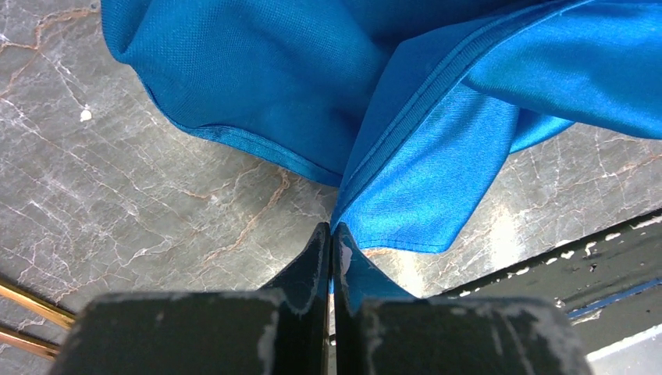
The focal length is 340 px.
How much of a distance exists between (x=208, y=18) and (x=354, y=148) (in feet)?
0.233

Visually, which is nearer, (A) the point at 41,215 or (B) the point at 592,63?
(B) the point at 592,63

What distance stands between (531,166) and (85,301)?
23.9cm

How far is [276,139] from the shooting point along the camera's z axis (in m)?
0.144

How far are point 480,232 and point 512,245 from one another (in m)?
0.028

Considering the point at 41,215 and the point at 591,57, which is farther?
the point at 41,215

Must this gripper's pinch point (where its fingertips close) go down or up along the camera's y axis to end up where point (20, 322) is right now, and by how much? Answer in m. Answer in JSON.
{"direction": "down", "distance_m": 0.044}

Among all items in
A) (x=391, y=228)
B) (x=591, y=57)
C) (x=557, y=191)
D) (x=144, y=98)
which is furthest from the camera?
(x=557, y=191)

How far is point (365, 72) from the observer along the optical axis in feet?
0.453

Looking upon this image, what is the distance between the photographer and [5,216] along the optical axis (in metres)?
0.138

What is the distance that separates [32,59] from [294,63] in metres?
0.093

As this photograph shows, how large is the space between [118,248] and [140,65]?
8.4cm

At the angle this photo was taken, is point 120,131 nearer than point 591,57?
No

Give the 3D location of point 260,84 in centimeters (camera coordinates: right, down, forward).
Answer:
(-3.1, -4.2, 13.6)

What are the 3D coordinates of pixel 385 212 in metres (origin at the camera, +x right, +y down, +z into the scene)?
(0.023, 0.011, 0.160)

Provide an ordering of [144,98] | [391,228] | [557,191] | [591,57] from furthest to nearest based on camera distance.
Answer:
1. [557,191]
2. [391,228]
3. [144,98]
4. [591,57]

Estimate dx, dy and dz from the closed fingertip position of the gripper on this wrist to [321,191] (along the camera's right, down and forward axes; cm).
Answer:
(-0.5, -1.7, 1.5)

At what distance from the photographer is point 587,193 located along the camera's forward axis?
0.202 meters

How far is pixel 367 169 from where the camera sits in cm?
12.5

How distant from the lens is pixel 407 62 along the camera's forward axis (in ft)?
0.400

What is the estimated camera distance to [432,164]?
154 mm

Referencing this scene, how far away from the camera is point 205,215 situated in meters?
0.156

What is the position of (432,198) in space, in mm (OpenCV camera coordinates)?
(46, 4, 161)

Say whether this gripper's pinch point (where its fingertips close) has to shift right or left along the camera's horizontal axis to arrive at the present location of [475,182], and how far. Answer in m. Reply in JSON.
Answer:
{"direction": "right", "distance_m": 0.069}

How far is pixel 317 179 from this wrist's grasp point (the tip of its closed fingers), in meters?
0.024

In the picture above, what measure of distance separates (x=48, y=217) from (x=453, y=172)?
17.9 cm

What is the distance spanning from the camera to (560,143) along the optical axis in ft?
0.600
